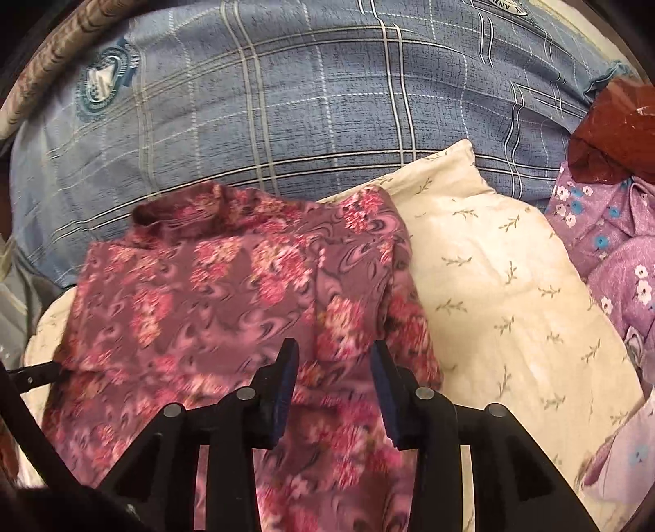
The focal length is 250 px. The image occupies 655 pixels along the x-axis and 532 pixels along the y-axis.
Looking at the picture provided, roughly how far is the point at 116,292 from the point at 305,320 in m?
0.224

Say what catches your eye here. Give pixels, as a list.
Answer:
- crumpled dark red plastic bag [613, 131]

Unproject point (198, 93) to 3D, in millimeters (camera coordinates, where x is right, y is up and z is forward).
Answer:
(-157, 218, 208)

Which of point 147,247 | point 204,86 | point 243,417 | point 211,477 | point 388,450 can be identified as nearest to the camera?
point 211,477

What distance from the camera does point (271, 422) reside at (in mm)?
68

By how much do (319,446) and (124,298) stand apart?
0.762 feet

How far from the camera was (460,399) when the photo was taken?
13.5cm

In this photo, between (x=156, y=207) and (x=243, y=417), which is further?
(x=156, y=207)

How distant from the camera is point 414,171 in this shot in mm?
243

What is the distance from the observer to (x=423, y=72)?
0.189m

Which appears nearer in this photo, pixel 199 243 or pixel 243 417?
pixel 243 417

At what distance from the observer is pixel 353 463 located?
0.114 metres

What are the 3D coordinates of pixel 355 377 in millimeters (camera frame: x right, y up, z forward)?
(14, -58, 135)

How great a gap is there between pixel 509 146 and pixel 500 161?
29 millimetres

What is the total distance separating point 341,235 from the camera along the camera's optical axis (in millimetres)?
202

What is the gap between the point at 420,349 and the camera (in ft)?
0.472

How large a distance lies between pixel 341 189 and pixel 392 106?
0.114 metres

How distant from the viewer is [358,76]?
0.672 ft
